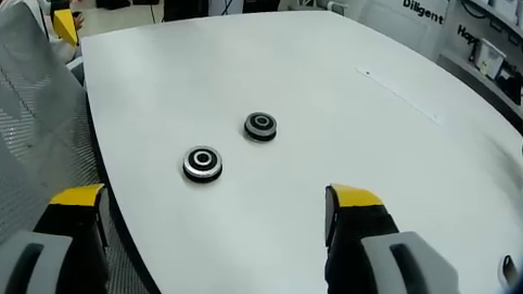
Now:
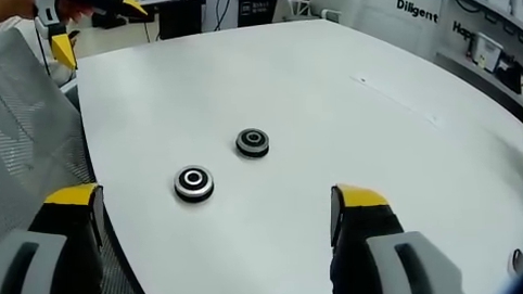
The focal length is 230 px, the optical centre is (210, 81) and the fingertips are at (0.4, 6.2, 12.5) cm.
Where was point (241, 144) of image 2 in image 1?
[249, 127]
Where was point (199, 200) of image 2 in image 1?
[208, 181]
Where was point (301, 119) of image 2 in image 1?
[307, 107]
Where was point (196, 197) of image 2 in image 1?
[205, 178]
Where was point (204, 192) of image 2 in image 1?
[213, 173]
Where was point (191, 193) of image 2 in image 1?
[200, 174]
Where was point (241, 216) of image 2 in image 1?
[248, 199]
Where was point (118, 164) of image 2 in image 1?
[125, 145]
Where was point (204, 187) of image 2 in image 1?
[213, 168]
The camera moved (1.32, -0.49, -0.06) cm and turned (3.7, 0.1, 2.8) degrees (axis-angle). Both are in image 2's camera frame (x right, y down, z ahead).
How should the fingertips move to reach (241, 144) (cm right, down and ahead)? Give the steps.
Same point in image 1: (249, 127)
Lens distortion: small
Without the rotation = (249, 127) rotated by (-3.7, -0.1, -2.8) degrees = (252, 141)
Disparity in x = 252 − 241 = 11 px
Pixels from centre = 252 − 210 = 42 px
Depth = (focal length × move right − pixels from centre × move ahead) ÷ disparity = (230 × 1.32 − 42 × (-0.06)) ÷ 11 = (303.6 − (-2.52)) ÷ 11 = 306.12 ÷ 11 = 27.8 cm
Right of the camera ≈ 3.9 cm
Down from the camera ≈ 8.0 cm
Offset = (right, down, depth) − fingertips = (3.9, 8.0, 27.8) − (0.4, 6.2, 12.5) = (3.5, 1.8, 15.3) cm
Is that point where the fingertips would close? no
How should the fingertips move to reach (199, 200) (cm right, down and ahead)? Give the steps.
Same point in image 1: (208, 181)
Lens distortion: large, but it mostly cancels out here
Without the rotation = (208, 181) rotated by (-3.7, -0.1, -2.8) degrees = (213, 199)
Disparity in x = 213 − 199 = 14 px
Pixels from centre = 213 − 210 = 3 px
Depth = (focal length × move right − pixels from centre × move ahead) ÷ disparity = (230 × 1.32 − 3 × (-0.06)) ÷ 14 = (303.6 − (-0.18)) ÷ 14 = 303.78 ÷ 14 = 21.7 cm
Right of the camera ≈ -1.1 cm
Down from the camera ≈ 12.5 cm
Offset = (right, down, depth) − fingertips = (-1.1, 12.5, 21.7) − (0.4, 6.2, 12.5) = (-1.5, 6.3, 9.2) cm
Is that point where the fingertips would close? no
